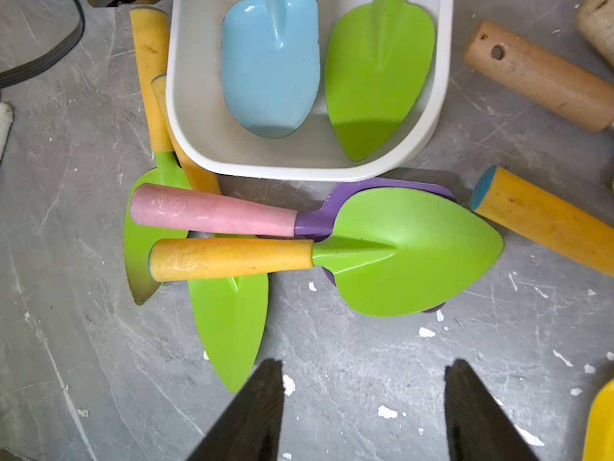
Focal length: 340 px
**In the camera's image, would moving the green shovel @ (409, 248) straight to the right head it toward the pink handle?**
no

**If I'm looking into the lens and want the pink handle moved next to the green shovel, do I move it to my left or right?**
left

